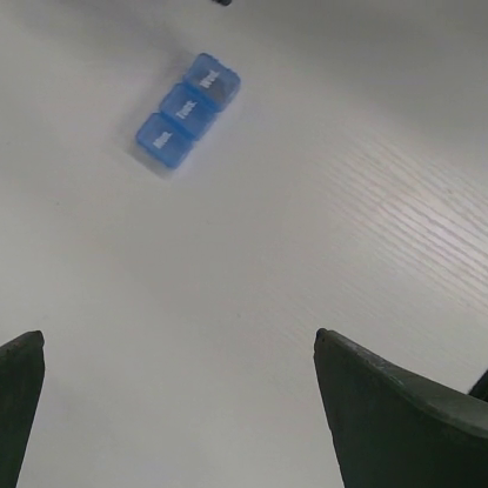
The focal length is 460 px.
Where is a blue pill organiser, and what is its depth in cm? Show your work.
Position in the image: (189, 108)
Opposite edges: (152, 155), (224, 66)
Size in pixels = √((224 - 152)² + (155 - 66)²) = 114 px
Real size ≈ 8.5 cm
Distance = focal length × real size / size in pixels = 460 × 8.5 / 114 = 34.3 cm
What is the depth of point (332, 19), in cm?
35.1
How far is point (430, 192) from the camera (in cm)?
34.0
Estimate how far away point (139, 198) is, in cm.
37.2
